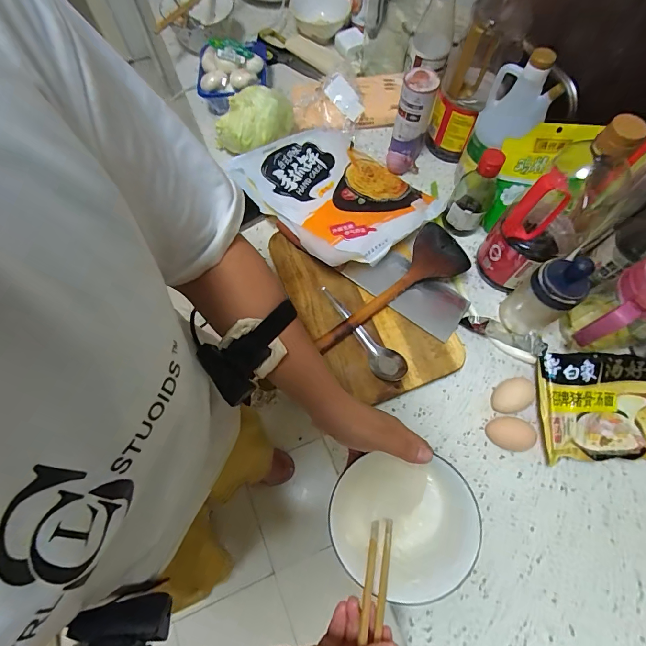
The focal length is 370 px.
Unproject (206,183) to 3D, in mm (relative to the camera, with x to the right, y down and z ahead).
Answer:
(-99, -119, 318)

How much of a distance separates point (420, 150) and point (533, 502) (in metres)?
0.579

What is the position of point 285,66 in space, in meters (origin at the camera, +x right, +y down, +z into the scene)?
(-0.076, -0.521, 0.760)

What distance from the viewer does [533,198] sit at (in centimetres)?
45.0

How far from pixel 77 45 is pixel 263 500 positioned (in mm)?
1248

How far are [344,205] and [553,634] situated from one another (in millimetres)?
590

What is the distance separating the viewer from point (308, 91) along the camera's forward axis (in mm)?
714

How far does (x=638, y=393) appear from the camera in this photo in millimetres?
485

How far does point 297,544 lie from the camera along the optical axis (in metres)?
1.153

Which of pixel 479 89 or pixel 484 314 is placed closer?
pixel 484 314

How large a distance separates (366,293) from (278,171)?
23.7cm

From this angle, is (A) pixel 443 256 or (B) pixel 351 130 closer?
(A) pixel 443 256

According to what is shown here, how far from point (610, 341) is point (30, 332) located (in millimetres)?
618

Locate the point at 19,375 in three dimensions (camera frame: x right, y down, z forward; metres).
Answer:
(-0.135, 0.023, 0.166)

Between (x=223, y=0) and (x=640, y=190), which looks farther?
(x=223, y=0)

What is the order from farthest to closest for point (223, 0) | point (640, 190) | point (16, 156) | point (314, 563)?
point (314, 563)
point (223, 0)
point (640, 190)
point (16, 156)

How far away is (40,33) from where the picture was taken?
0.176m

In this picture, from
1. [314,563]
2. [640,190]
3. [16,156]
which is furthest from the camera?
[314,563]

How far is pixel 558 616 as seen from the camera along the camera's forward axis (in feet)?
1.394

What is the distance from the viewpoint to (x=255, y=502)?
1211 mm

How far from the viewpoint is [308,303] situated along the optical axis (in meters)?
0.550

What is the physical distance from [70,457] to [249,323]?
184 mm

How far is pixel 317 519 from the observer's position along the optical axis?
3.870 ft
